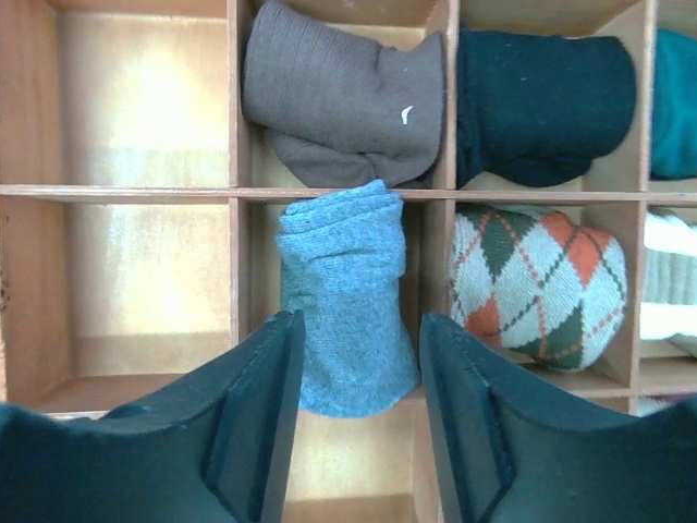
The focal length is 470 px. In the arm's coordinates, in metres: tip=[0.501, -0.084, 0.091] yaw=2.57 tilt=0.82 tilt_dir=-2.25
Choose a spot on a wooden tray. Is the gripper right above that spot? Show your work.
Wooden tray: pixel (98, 280)
Going straight down, the gripper lands at: (351, 304)
Gap right in the picture ≈ -0.112 m
Gap up in the picture ≈ 0.005 m
Picture right, in the arm's axes = (cos(yaw), sin(yaw)) = (cos(2.57), sin(2.57)) = (-0.841, 0.541)
Picture up, in the arm's axes = (-sin(yaw), cos(yaw)) = (-0.541, -0.841)
Move = gap right · picture right + gap up · picture up = -0.112 · (-0.841, 0.541) + 0.005 · (-0.541, -0.841) = (0.091, -0.065) m
Goal = tip + move = (0.501, -0.084) + (0.091, -0.065) = (0.592, -0.149) m
Length of the move = √(0.091² + (-0.065)²) = 0.112 m
Lined up (within 0.02 m)? 0.112 ≥ 0.02, so no
